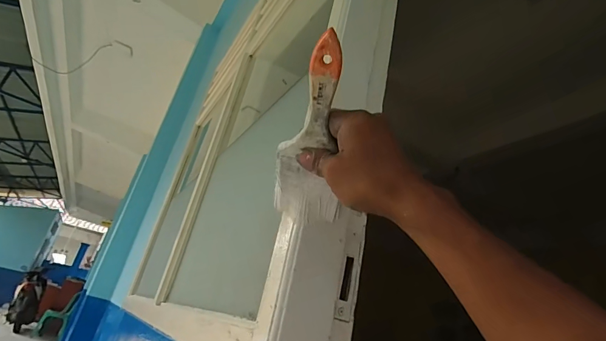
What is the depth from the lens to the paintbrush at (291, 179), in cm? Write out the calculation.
Edges: (330, 27), (327, 221)
Real size parallel to the image plane ≈ 18.8 cm
Size in the image = √((330 - 327)² + (221 - 27)²) = 194 px
Focal length ≈ 360 px
Depth = focal length · real size / size in the image = 360 · 18.8 / 194 = 34.9 cm
